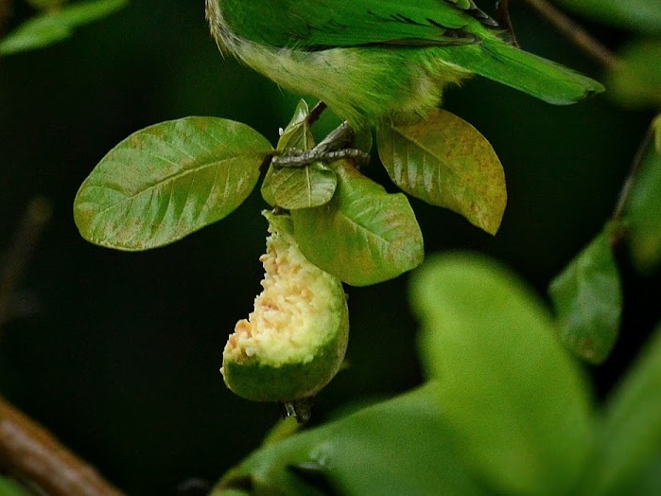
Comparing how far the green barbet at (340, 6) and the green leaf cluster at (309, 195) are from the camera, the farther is the green barbet.
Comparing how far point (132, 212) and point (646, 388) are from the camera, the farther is point (132, 212).
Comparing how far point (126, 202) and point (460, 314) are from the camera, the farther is point (126, 202).
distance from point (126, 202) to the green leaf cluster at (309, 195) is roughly 5cm
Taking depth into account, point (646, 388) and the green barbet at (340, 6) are 31cm apart.
